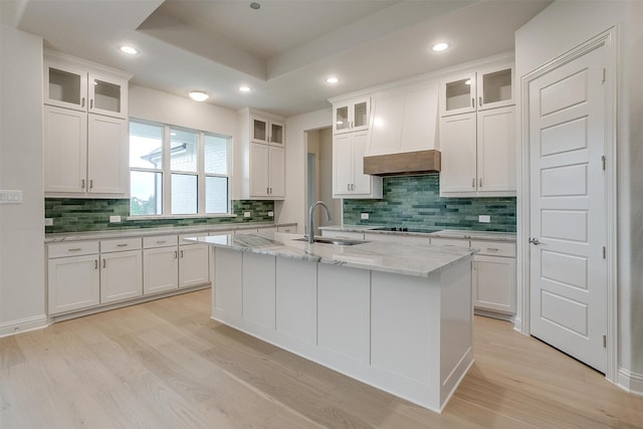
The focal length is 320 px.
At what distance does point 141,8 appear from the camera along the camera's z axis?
258cm

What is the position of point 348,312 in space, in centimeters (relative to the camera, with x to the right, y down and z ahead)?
(18, 67, 216)

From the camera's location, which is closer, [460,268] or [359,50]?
[460,268]

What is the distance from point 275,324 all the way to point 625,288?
96.6 inches

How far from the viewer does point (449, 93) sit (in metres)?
3.82

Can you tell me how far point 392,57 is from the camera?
340cm

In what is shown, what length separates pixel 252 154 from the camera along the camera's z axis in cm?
533

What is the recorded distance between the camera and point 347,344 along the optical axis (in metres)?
2.18

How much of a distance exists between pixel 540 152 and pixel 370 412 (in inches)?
97.1

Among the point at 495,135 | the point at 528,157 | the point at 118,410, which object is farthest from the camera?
the point at 495,135

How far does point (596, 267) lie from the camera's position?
225 cm

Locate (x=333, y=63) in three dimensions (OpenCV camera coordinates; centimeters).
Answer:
(13, -167, 353)

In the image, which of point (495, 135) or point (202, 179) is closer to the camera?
point (495, 135)

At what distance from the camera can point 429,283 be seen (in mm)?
1789

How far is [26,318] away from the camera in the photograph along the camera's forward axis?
9.76 ft

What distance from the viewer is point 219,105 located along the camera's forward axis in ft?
16.7

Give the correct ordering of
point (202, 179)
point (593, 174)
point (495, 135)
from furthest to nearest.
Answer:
point (202, 179), point (495, 135), point (593, 174)

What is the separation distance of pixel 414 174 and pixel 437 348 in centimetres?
280

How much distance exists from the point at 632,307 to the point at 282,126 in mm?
5133

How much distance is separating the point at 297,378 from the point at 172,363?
98 centimetres

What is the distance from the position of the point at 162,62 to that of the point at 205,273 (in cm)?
271

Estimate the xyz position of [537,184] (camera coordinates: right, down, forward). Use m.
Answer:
(1.85, -0.26, 2.74)

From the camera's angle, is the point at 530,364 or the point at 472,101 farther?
the point at 472,101
